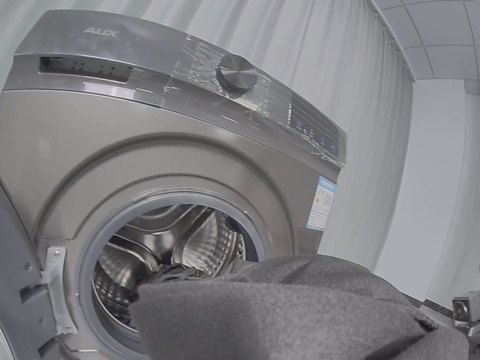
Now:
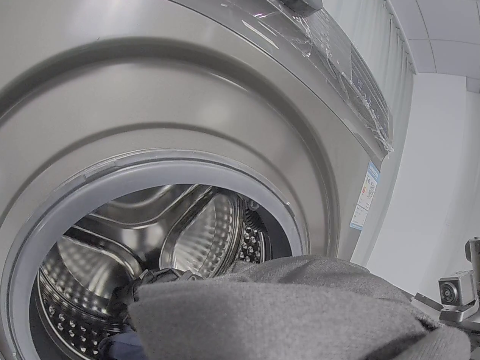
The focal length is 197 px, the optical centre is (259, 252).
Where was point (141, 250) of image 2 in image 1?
[158, 251]
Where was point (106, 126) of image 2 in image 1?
[141, 178]
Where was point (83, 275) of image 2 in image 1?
[112, 269]
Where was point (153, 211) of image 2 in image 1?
[166, 222]
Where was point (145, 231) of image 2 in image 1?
[160, 236]
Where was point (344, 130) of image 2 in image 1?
[287, 160]
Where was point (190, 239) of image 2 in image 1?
[196, 244]
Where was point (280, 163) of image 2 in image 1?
[238, 188]
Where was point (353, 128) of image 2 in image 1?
[297, 157]
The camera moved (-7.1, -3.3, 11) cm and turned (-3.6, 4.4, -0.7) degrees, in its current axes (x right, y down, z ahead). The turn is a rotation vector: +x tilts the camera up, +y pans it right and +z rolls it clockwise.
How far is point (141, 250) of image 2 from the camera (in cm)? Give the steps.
Match in image 1: (158, 251)
Lens distortion: too large to triangulate
Depth ~ 36.8 cm
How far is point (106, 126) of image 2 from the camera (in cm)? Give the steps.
Match in image 1: (141, 178)
Lens distortion: too large to triangulate
Depth ~ 8.3 cm
